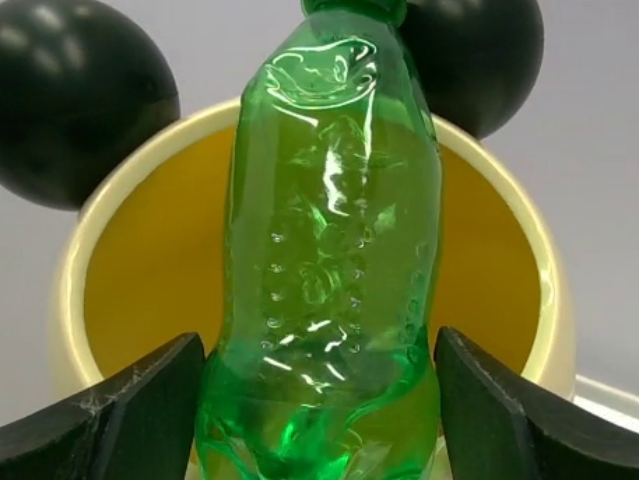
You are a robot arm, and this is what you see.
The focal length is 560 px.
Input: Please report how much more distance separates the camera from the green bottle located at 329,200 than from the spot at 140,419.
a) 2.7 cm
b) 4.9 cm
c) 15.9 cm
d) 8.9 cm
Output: a) 2.7 cm
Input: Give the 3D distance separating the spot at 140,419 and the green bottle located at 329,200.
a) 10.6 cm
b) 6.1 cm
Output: b) 6.1 cm
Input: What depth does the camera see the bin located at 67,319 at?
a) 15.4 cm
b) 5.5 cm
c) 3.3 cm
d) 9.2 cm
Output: a) 15.4 cm
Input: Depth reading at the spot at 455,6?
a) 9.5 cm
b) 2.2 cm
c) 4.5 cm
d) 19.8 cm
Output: d) 19.8 cm
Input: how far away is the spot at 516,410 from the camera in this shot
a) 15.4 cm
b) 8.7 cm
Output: b) 8.7 cm
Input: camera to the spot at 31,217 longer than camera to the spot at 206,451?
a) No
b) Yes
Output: b) Yes
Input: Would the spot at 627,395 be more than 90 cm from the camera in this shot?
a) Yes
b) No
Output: b) No
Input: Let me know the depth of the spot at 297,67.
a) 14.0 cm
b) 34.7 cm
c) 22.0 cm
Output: a) 14.0 cm
